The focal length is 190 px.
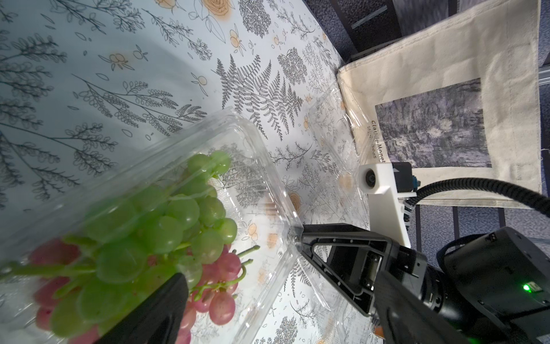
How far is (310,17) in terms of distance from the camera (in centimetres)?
35.0

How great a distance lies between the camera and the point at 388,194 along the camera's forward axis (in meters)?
0.19

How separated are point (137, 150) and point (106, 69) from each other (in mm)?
55

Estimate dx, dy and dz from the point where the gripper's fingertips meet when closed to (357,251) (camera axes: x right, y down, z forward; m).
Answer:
(0.074, 0.020, 0.085)

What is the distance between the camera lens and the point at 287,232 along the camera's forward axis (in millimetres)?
274

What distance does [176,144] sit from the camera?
0.548ft

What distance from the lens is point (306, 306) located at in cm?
29.9

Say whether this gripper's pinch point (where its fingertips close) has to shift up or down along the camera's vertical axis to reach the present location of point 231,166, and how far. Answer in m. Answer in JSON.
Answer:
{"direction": "up", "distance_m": 0.055}

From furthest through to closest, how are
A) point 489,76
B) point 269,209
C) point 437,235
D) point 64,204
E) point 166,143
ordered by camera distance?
point 437,235, point 489,76, point 269,209, point 166,143, point 64,204

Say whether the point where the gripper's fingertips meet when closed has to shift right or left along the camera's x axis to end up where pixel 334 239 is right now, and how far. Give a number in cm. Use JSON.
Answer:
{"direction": "right", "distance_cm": 5.5}

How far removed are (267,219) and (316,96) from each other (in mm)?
228

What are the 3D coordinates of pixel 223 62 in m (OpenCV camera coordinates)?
(-0.058, -0.109, 0.207)

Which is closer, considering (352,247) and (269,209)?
(352,247)

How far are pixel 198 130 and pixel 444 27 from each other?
402 millimetres

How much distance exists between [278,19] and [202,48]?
15.0cm

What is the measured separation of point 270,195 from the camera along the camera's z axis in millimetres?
251

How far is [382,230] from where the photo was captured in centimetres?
19.9

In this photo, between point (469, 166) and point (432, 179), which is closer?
point (469, 166)

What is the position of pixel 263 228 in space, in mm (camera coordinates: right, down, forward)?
(-17, 67, 240)

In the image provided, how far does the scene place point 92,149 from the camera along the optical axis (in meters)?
0.13

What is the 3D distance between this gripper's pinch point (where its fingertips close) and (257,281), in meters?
0.15

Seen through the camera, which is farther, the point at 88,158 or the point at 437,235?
the point at 437,235

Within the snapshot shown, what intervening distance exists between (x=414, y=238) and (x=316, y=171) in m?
0.51

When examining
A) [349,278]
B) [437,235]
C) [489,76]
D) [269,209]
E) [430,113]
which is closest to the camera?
[349,278]

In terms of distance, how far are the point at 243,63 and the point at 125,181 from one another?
0.17m

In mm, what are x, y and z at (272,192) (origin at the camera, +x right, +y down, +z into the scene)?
(-7, 27, 254)

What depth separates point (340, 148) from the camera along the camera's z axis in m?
0.42
